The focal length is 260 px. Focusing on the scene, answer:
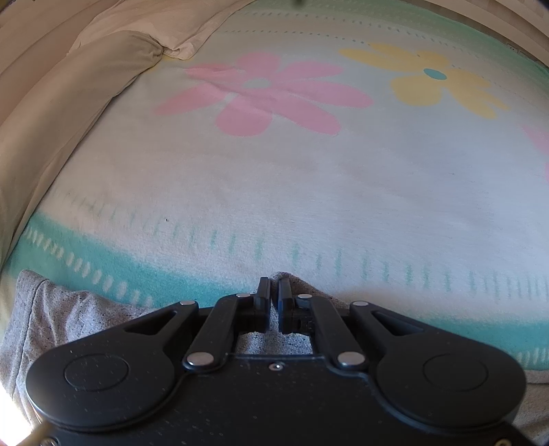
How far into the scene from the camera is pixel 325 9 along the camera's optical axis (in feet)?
1.700

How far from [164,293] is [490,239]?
32.7 cm

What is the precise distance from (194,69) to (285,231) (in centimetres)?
36.2

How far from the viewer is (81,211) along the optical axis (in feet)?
0.813

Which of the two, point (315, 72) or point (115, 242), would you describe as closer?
point (115, 242)

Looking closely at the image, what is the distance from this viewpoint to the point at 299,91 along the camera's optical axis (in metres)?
0.320

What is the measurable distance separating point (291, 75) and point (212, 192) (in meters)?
0.233

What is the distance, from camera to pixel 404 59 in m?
0.378

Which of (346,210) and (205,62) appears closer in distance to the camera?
(346,210)

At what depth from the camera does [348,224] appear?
0.734 ft

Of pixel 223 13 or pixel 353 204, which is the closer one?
pixel 353 204

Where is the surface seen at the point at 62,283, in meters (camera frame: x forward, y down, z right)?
(0.205, 0.061, -0.241)

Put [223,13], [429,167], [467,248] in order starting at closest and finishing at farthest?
[467,248]
[429,167]
[223,13]

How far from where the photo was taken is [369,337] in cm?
7.3

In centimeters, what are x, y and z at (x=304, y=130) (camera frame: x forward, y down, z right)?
(28.1, -11.4, 2.9)

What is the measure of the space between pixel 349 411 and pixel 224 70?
45.2 cm

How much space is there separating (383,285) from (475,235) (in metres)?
0.125

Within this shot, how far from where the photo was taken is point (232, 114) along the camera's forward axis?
30.3 centimetres

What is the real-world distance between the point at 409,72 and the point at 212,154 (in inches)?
14.72

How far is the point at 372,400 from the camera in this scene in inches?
1.85

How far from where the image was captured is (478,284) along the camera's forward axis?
188 mm

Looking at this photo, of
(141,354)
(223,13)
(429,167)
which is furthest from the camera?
(223,13)

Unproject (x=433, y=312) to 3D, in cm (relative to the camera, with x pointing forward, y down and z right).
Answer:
(18.2, 7.1, 13.1)
